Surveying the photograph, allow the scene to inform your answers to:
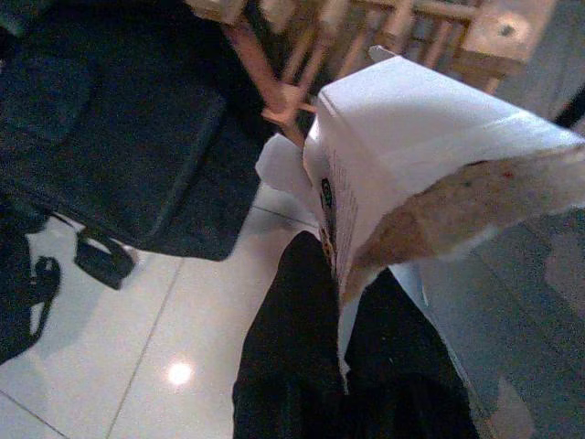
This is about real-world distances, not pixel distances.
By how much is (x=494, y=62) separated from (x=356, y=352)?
0.234 m

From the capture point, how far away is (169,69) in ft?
1.748

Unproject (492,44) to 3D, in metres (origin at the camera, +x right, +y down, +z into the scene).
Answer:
(0.119, -0.105, 0.224)

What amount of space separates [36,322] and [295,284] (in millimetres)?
886

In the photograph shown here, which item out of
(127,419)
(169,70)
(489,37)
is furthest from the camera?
(127,419)

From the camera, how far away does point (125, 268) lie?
2.364 feet

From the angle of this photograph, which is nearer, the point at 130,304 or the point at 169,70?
the point at 169,70

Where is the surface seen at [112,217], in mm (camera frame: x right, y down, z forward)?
(-252, -2, 510)

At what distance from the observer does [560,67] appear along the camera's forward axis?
2.144 feet

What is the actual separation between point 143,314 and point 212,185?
326 mm

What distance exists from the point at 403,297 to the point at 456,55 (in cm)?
22.6

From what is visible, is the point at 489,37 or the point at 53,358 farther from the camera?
the point at 53,358

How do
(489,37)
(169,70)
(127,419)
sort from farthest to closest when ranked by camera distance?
(127,419)
(169,70)
(489,37)

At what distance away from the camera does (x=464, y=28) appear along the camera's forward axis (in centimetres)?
24.4

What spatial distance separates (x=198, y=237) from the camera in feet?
1.956

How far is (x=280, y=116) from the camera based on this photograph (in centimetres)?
48.1

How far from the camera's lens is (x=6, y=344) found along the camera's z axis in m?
0.709

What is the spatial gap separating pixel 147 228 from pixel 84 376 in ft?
1.391

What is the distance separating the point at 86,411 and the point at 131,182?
1.597ft

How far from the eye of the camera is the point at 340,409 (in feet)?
0.188

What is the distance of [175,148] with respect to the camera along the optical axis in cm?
50.4

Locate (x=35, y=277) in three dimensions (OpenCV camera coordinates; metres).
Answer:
(-0.516, 0.117, 0.730)

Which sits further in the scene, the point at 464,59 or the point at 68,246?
the point at 68,246
